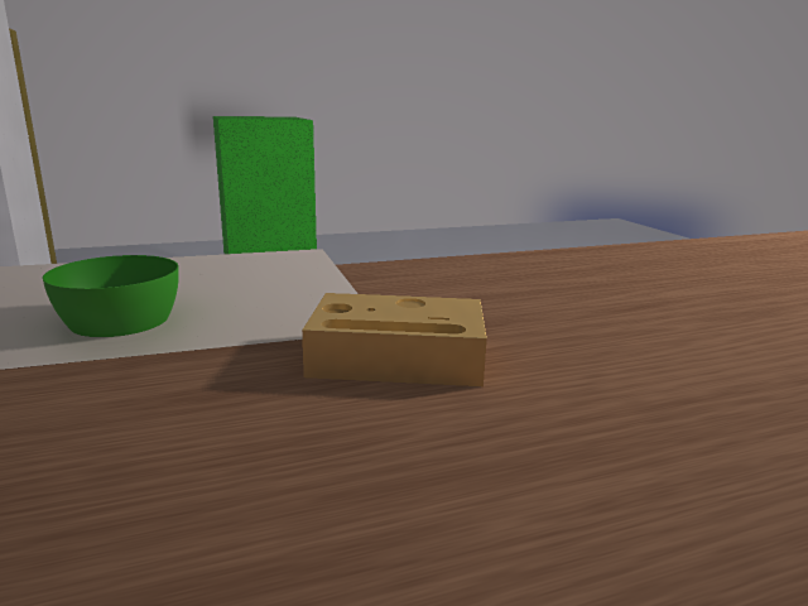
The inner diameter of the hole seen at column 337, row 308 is 3.0 cm.
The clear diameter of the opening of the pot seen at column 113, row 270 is 13.5 cm.
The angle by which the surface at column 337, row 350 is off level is 90°.
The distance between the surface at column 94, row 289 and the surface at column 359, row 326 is 27.7 cm.
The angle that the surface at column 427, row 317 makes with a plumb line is 89°.
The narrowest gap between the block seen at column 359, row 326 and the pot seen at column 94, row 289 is 17.6 cm.
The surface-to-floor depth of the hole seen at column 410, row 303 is 0.3 cm.
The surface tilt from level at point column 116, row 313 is 74°.
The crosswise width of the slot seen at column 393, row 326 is 2.5 cm.
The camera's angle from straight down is 71°.
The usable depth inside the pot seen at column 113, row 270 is 5.4 cm.
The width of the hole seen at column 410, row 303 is 3.1 cm.
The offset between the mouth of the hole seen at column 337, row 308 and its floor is 0.7 cm.
